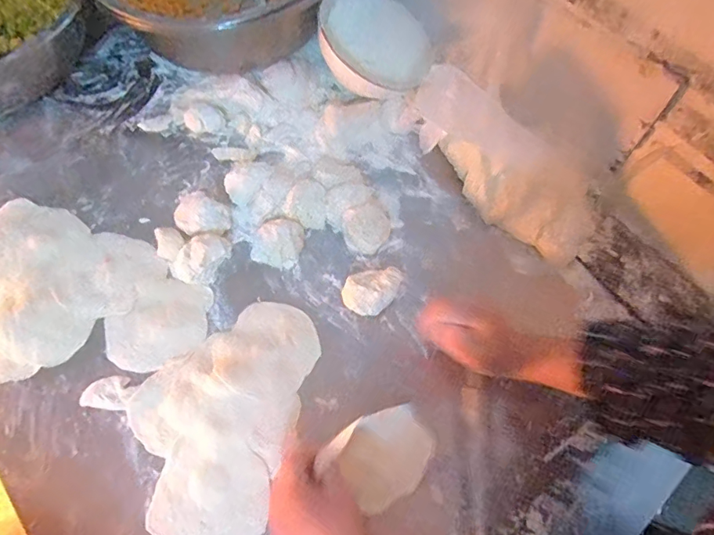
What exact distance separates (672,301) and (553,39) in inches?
13.33

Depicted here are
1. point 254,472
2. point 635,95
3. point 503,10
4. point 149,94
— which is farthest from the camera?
point 149,94

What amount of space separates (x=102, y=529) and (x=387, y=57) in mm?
658

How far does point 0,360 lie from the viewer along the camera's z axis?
471mm

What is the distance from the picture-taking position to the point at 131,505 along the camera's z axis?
42.6cm

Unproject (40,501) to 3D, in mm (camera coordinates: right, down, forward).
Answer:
(-292, 216, 424)

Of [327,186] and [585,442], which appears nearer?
[585,442]

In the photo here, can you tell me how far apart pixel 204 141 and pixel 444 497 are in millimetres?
521

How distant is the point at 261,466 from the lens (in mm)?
443

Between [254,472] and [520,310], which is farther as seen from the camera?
[520,310]

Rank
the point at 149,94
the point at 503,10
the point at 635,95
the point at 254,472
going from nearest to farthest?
the point at 254,472, the point at 635,95, the point at 503,10, the point at 149,94

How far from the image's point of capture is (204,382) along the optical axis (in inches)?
18.27

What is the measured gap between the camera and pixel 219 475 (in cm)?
43.5

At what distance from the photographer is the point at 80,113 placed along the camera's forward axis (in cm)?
63.6

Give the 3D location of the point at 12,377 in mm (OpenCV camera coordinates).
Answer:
(-352, 112, 470)

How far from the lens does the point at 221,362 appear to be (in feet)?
1.553

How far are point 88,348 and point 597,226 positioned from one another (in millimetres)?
620

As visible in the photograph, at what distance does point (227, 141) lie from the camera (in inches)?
24.94

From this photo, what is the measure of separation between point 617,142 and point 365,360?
1.282 feet

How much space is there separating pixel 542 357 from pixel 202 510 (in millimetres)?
343

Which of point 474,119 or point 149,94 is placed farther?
point 149,94

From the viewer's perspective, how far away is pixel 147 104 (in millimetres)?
649

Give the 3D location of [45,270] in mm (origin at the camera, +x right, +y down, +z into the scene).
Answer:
(-343, 3, 507)
